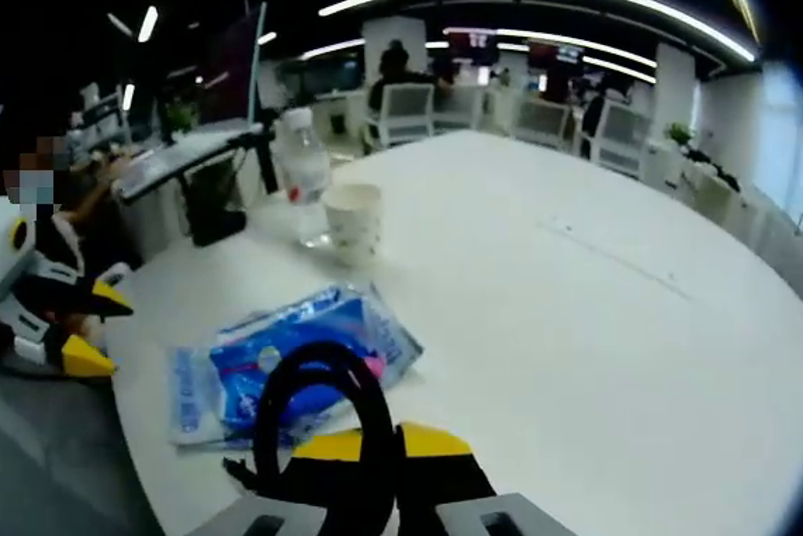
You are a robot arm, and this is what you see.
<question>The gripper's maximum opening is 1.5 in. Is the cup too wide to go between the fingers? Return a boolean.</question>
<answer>true</answer>
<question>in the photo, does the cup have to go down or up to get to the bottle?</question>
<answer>up</answer>
